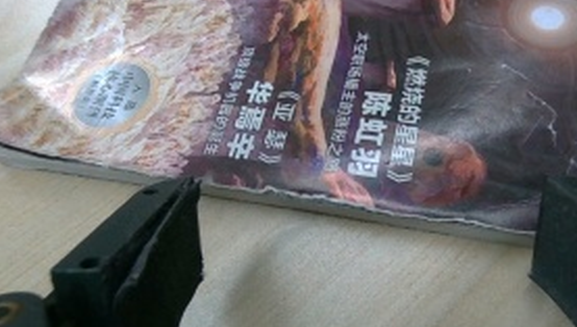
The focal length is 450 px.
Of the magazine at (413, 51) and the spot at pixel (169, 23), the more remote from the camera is the spot at pixel (169, 23).
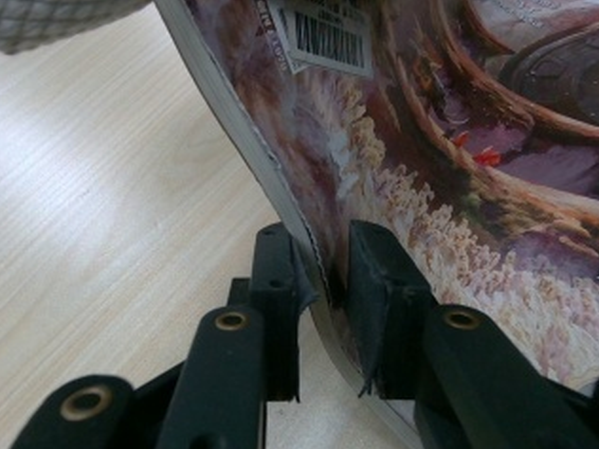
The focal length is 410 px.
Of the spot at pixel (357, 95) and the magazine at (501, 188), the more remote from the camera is the magazine at (501, 188).
